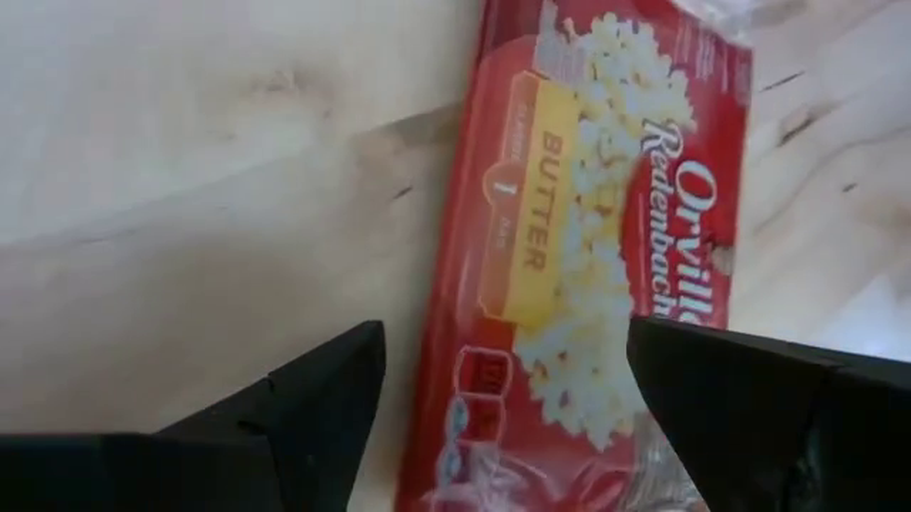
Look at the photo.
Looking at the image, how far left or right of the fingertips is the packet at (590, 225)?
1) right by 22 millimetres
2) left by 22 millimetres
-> 1
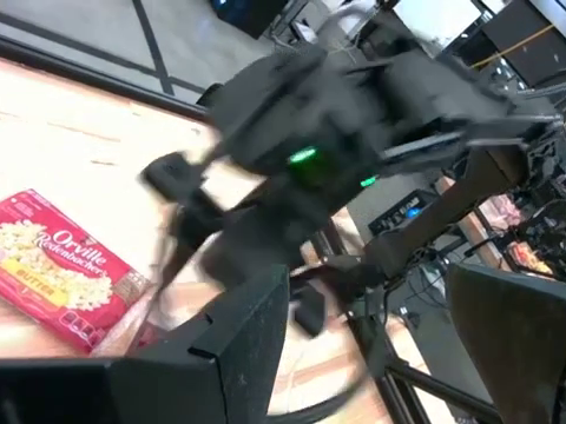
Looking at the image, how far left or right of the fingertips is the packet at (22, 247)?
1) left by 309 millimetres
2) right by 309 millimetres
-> 1
